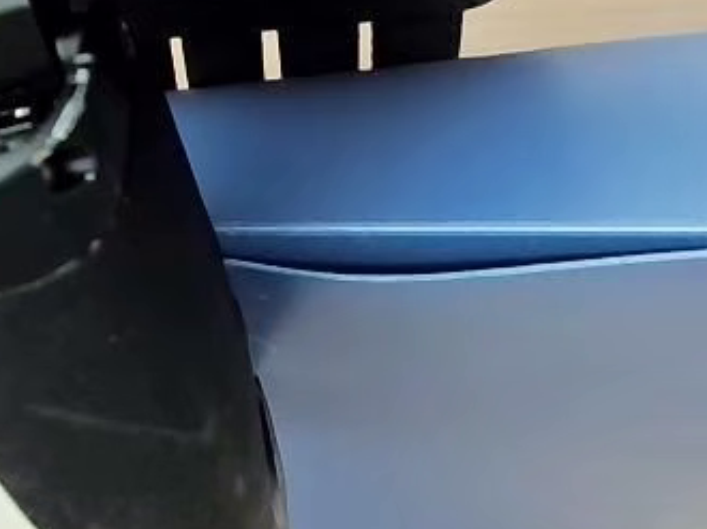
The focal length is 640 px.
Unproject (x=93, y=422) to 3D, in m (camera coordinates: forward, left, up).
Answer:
(0.065, 0.027, -0.016)

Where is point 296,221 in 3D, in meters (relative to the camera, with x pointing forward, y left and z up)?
(0.077, 0.007, 0.005)

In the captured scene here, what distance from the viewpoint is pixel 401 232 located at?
3.11 inches

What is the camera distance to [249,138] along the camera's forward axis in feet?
0.270

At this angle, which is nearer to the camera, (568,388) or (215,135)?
(215,135)

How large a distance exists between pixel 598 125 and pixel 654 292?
23 millimetres

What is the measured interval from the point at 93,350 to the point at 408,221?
39 millimetres

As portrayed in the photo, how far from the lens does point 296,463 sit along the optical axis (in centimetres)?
11.6

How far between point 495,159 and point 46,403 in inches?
2.37

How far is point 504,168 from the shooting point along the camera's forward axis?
8.5cm

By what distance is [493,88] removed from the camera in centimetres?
9.0

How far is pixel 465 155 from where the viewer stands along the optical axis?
0.085 meters

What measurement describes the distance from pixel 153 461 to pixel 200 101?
0.152ft

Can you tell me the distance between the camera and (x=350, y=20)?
84 millimetres

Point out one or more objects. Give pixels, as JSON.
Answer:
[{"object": "thin blue folder", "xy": [585, 309]}]

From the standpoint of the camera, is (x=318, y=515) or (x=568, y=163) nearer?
(x=568, y=163)

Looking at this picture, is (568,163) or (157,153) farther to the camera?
(568,163)

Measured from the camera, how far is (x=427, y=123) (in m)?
0.086
